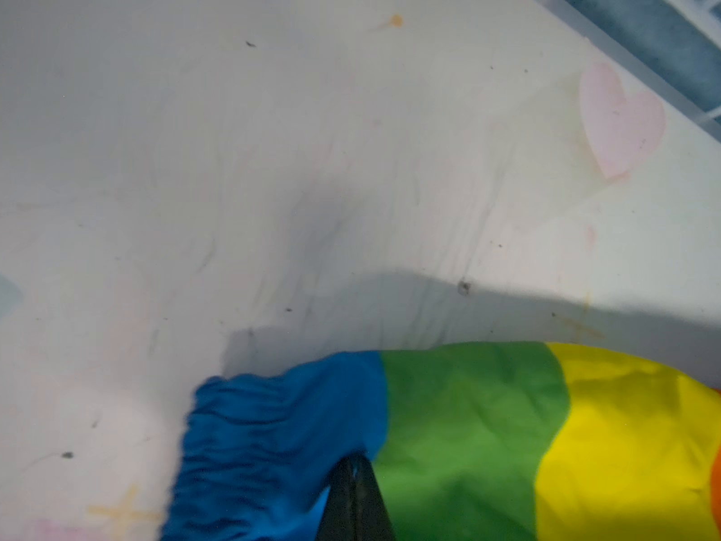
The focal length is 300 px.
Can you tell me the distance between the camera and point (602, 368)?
0.432 ft

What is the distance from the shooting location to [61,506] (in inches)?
3.72

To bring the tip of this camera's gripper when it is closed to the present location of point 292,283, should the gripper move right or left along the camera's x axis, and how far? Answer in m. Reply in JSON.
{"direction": "left", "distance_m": 0.023}

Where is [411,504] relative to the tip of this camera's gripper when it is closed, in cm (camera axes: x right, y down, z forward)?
(2.2, 2.5, 1.9)

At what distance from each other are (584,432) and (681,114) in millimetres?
160

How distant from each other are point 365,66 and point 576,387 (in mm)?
150

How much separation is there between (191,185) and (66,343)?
0.211 ft

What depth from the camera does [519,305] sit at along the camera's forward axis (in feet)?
0.451

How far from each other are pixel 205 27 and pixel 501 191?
131 millimetres

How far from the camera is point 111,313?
0.332 ft

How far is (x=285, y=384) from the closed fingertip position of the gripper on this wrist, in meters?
0.034

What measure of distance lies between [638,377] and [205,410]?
0.180m

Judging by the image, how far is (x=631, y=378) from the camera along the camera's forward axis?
0.438ft

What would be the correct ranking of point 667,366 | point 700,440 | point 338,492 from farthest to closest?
point 667,366
point 700,440
point 338,492

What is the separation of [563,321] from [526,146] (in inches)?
3.02

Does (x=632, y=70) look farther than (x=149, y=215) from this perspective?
Yes

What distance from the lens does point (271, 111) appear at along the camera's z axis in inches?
4.60

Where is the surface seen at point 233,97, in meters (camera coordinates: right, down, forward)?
(-0.047, -0.059, 0.114)

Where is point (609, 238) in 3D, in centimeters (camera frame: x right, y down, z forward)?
(12.1, -1.4, 15.1)

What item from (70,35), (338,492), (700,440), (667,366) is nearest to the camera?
(338,492)

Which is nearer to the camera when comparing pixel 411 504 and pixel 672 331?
pixel 411 504

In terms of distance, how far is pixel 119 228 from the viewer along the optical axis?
4.06 inches

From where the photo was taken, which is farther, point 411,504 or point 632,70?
point 632,70

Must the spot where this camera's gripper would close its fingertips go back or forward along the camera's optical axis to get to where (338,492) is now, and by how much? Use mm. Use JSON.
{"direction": "back", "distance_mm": 17}

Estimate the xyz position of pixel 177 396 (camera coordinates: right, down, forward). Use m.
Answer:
(-0.065, 0.042, 0.104)

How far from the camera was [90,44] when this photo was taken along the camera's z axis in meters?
0.104

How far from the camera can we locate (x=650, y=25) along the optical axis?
5.95 inches
